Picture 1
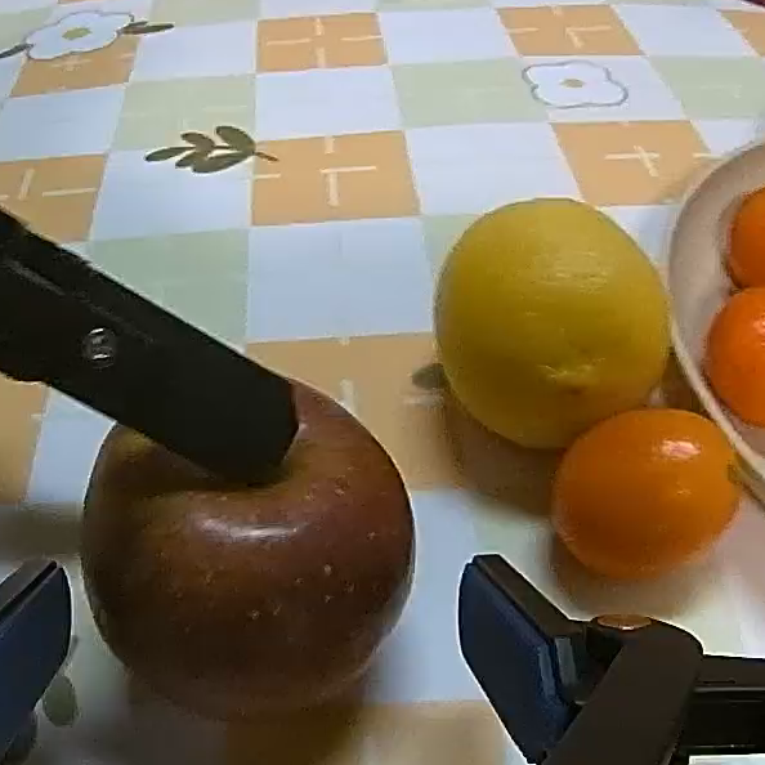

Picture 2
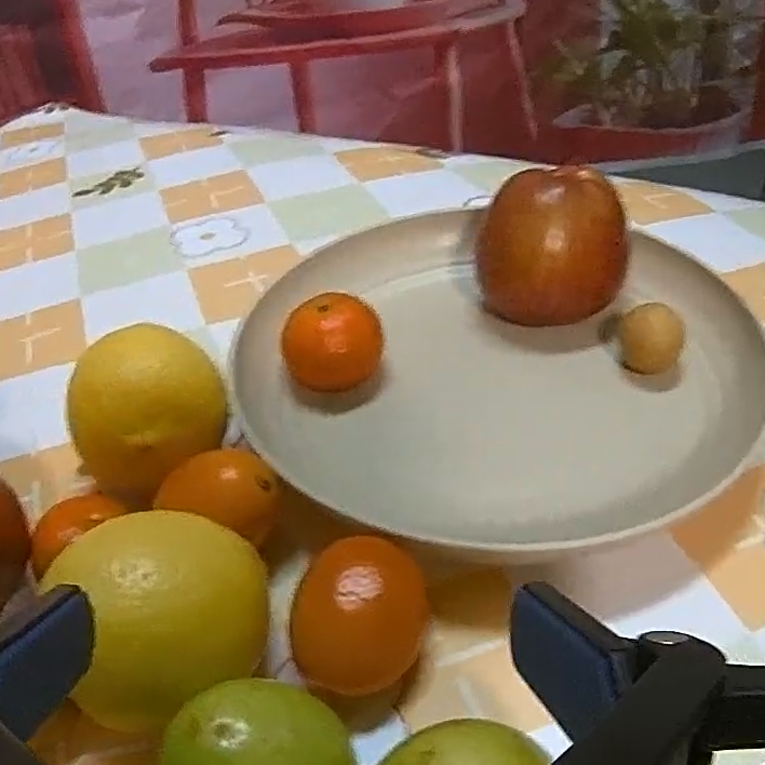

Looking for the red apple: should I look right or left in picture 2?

right

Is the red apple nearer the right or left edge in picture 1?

left

